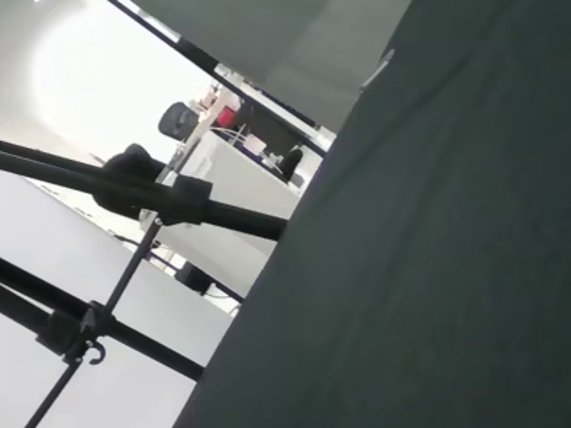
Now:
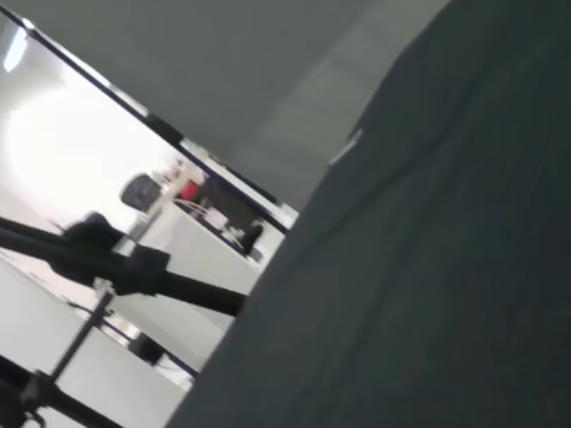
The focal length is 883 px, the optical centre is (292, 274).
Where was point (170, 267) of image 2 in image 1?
[213, 196]
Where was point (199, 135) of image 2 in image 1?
[233, 61]
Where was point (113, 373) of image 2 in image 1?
[165, 302]
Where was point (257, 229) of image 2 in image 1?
[296, 154]
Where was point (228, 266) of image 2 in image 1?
[269, 192]
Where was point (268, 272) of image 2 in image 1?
[308, 194]
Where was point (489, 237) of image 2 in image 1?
[515, 151]
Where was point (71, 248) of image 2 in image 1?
[115, 181]
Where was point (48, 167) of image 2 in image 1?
[84, 99]
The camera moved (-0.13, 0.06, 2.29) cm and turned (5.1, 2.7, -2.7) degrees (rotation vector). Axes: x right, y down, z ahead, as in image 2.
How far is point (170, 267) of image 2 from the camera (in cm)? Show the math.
In image 1: (213, 196)
Lens distortion: small
With the camera's turn undone = (213, 196) rotated by (-5.1, -2.7, 2.7) degrees = (173, 270)
Shift in x = 173 - 170 = 3 px, too small to triangulate
Estimated depth: about 260.7 cm
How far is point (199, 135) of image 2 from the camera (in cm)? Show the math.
In image 1: (233, 61)
Lens distortion: small
With the camera's turn undone = (233, 61) rotated by (-5.1, -2.7, 2.7) degrees = (201, 138)
Shift in y = 138 - 135 = 3 px, too small to triangulate
Estimated depth: about 249.0 cm
